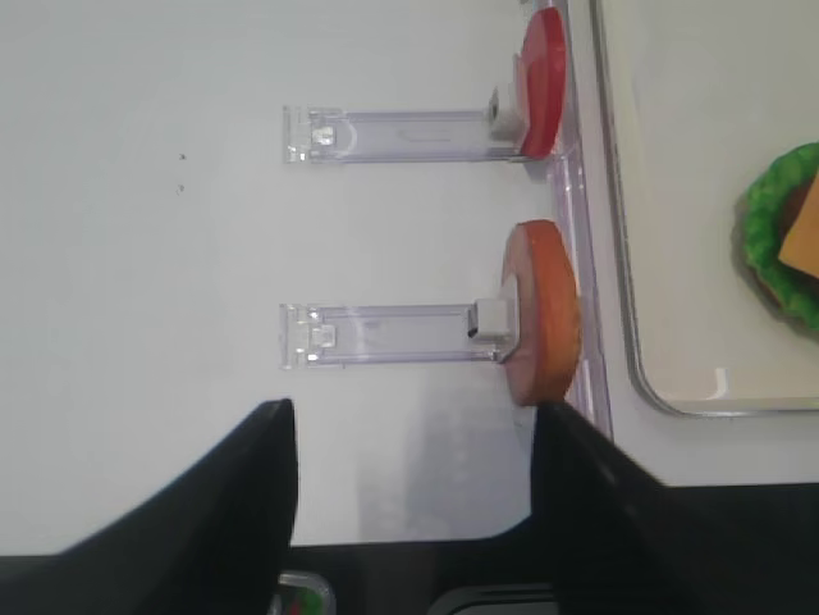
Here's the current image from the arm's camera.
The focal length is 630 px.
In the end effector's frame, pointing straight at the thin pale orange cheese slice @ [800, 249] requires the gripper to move down.
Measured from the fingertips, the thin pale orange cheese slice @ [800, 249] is 0.299 meters away.
